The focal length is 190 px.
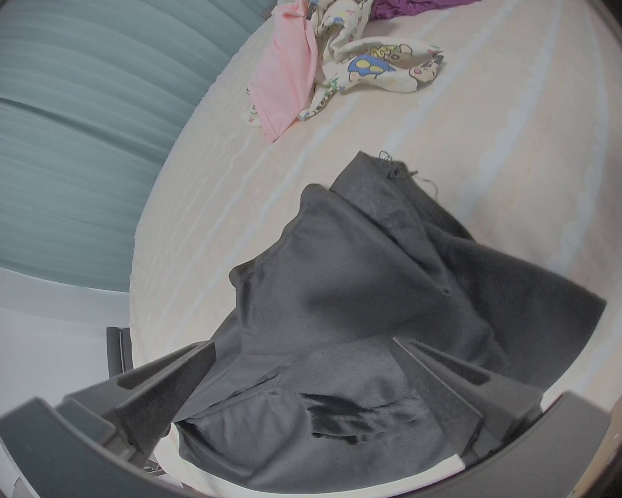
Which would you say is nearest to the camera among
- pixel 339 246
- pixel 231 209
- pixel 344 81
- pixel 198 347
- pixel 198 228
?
pixel 198 347

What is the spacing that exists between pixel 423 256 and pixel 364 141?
11.8cm

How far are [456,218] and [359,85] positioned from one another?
0.182 m

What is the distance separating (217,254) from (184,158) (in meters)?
0.536

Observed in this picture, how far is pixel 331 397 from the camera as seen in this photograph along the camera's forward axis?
0.120 m

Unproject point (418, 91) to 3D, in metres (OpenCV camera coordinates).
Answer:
(0.105, -0.148, 0.138)

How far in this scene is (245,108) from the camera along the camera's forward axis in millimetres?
329

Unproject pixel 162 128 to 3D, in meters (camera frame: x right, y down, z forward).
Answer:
(-1.008, -0.832, 0.954)

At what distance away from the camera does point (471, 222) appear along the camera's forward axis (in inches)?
4.16

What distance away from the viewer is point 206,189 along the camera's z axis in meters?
0.344

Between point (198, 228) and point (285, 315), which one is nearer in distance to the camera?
point (285, 315)

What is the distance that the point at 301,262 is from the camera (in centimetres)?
15.2

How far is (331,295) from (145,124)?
159.0 cm

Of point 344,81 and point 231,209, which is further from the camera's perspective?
point 231,209

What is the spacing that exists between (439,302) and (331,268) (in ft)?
0.239

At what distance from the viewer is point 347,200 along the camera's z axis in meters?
0.142

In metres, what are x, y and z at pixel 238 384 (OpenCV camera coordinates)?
(-0.076, 0.147, 0.172)

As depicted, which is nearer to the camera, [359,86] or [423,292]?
[423,292]

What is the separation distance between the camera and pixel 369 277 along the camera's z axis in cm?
11.9

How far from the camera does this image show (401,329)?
0.353 feet

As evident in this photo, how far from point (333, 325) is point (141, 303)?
2.710ft

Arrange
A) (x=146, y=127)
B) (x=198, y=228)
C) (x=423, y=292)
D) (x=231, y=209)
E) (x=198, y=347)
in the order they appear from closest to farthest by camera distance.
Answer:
(x=198, y=347) < (x=423, y=292) < (x=231, y=209) < (x=198, y=228) < (x=146, y=127)

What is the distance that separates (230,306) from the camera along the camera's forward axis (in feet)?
0.733
